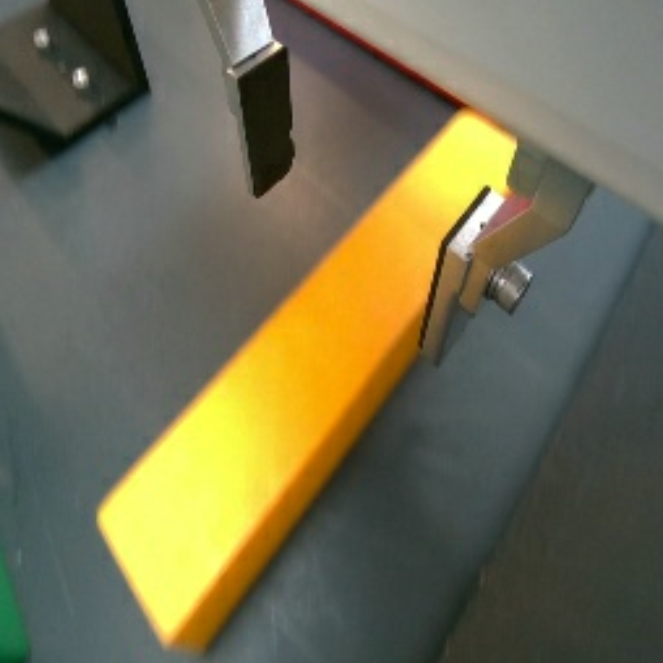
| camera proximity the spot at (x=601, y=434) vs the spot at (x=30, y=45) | spot at (x=601, y=434) |
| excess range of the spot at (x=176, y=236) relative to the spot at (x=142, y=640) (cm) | 7.3 |
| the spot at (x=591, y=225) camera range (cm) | 21.7 |
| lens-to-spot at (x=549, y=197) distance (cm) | 8.1 |
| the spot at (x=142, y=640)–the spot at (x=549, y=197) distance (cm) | 15.7 |
